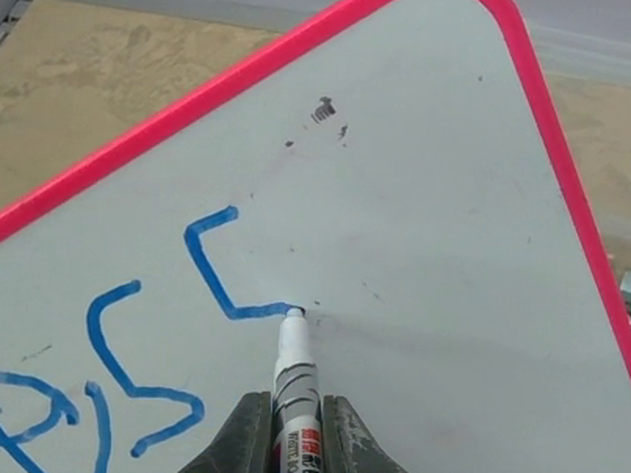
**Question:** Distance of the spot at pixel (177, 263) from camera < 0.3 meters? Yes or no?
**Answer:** Yes.

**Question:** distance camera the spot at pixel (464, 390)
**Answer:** The depth of the spot at pixel (464, 390) is 0.193 meters.

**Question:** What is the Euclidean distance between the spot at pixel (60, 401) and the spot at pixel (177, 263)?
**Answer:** Going straight from the spot at pixel (60, 401) to the spot at pixel (177, 263) covers 0.050 meters.

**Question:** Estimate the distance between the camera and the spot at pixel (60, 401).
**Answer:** Measured from the camera, the spot at pixel (60, 401) is 0.175 meters away.

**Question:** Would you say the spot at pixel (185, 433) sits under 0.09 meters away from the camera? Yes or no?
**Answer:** No.

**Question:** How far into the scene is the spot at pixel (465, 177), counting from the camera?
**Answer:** The spot at pixel (465, 177) has a depth from the camera of 0.173 meters.

